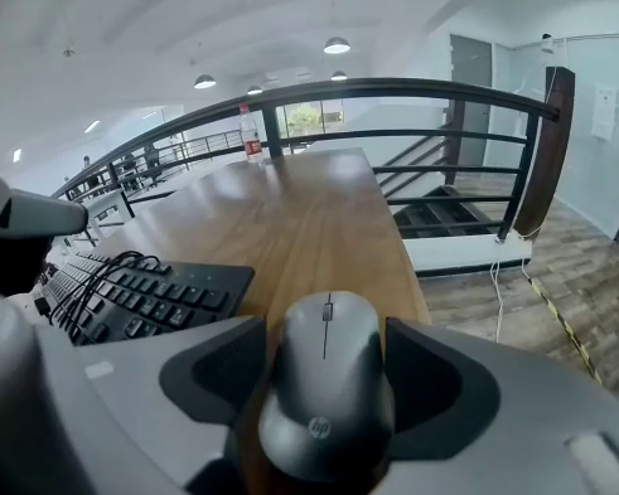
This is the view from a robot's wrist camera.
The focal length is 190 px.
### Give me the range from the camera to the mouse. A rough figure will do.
Seen from the camera, the mouse lies at a depth of 68 mm.

